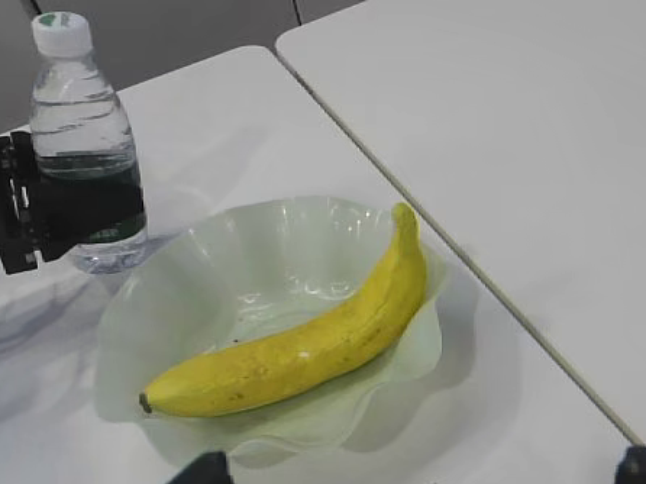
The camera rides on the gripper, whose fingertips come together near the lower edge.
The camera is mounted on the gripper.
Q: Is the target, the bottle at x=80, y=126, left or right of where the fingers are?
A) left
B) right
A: A
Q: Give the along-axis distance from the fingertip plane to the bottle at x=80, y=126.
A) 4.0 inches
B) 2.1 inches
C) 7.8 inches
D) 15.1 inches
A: D
